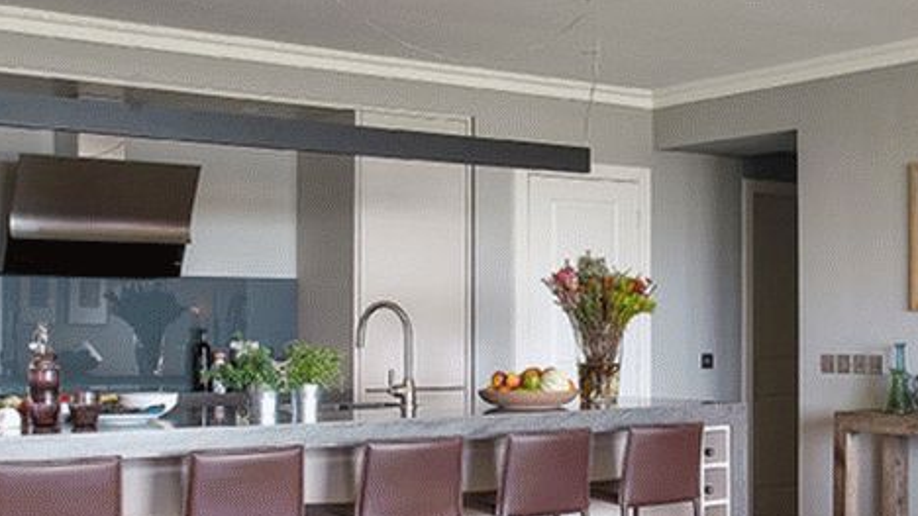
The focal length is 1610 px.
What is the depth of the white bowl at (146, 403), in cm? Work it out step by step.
Opposite edges: (113, 403), (178, 403)
Real size ≈ 20.8 cm
Size in the image = 178 − 113 = 65 px
Depth = focal length × real size / size in the image = 1610 × 20.8 / 65 = 515.2 cm
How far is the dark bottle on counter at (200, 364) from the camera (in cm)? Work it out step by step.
Opposite edges: (202, 328), (202, 392)
Real size ≈ 31.5 cm
Size in the image = 392 − 328 = 64 px
Depth = focal length × real size / size in the image = 1610 × 31.5 / 64 = 792.4 cm
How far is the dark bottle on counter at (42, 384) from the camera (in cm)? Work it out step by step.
Opposite edges: (44, 325), (44, 430)
Real size ≈ 30.8 cm
Size in the image = 430 − 325 = 105 px
Depth = focal length × real size / size in the image = 1610 × 30.8 / 105 = 472.3 cm
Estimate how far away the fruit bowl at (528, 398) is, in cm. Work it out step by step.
Opposite edges: (479, 398), (575, 401)
Real size ≈ 34.7 cm
Size in the image = √((575 − 479)² + (401 − 398)²) = 96 px
Depth = focal length × real size / size in the image = 1610 × 34.7 / 96 = 581.9 cm
